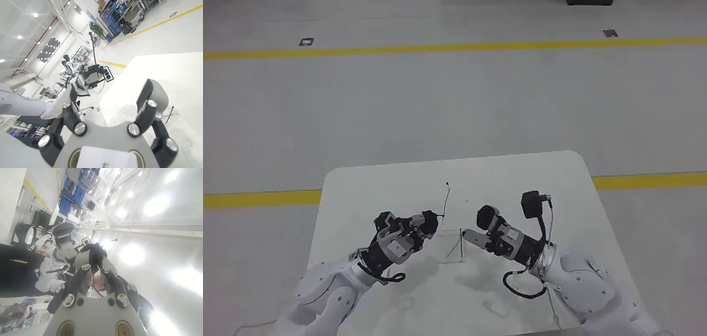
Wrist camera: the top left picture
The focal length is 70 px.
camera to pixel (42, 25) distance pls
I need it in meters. Somewhere near 4.954 meters.
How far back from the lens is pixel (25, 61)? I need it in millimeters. It's roughly 5322 millimeters from the lens.
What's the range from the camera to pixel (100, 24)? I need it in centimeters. 458.9 centimeters.
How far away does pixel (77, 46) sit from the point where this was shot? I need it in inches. 252.4 inches or so.
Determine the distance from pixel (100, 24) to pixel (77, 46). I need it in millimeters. Roughly 2949 millimeters in a straight line.
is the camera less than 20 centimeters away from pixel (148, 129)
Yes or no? No
